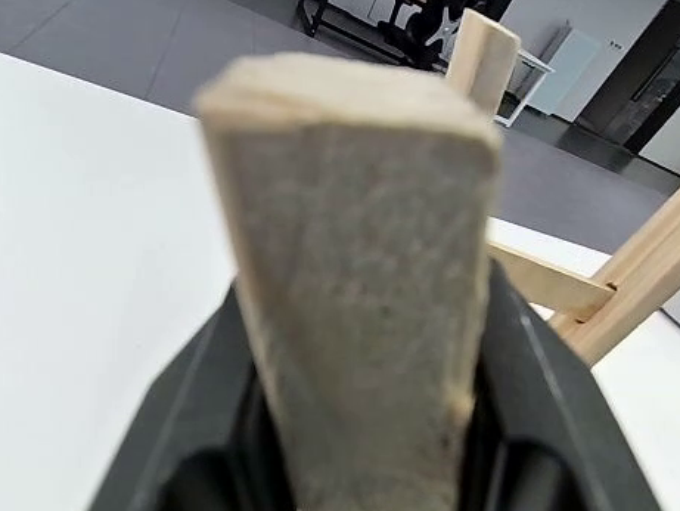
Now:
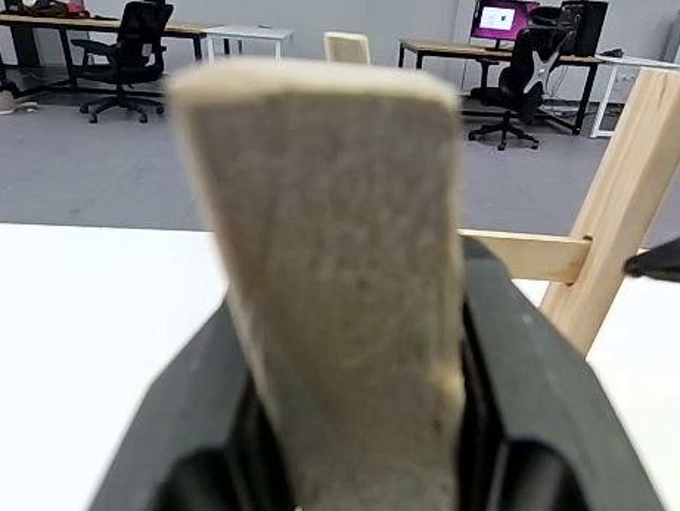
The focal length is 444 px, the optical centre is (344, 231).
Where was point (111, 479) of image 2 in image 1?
on the gripper
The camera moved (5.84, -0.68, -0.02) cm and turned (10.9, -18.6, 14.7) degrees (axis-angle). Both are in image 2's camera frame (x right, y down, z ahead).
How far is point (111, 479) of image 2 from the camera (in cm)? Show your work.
Match in image 1: it moves with the camera, so can't triangulate
Depth ≈ 5.3 cm
